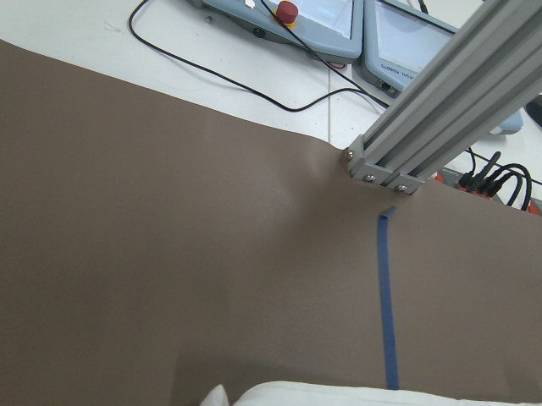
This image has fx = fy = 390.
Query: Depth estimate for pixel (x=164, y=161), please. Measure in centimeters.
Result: 26.9 cm, roughly.
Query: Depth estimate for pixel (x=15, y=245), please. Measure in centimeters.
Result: 21.6 cm, roughly.
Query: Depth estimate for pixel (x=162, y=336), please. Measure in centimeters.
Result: 22.4 cm, roughly.
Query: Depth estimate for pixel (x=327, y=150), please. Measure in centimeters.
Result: 32.6 cm, roughly.
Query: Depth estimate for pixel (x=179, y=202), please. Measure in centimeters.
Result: 26.1 cm, roughly.
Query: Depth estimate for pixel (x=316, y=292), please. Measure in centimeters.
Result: 26.9 cm, roughly.
